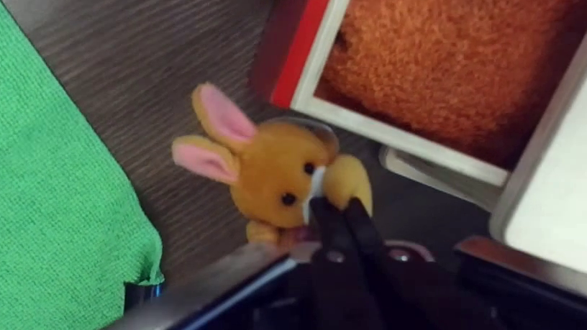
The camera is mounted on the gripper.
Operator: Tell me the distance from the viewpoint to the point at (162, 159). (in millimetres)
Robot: 255 mm or so.
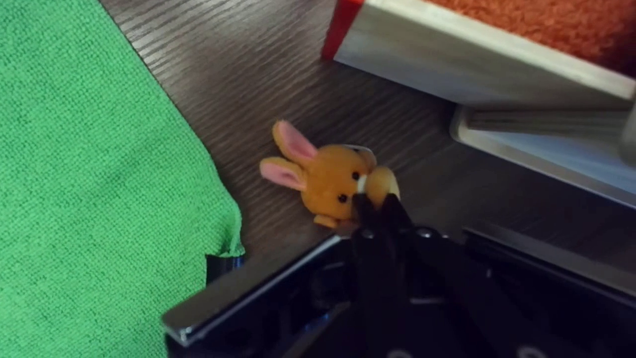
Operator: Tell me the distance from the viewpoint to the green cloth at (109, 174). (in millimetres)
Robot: 182 mm or so.
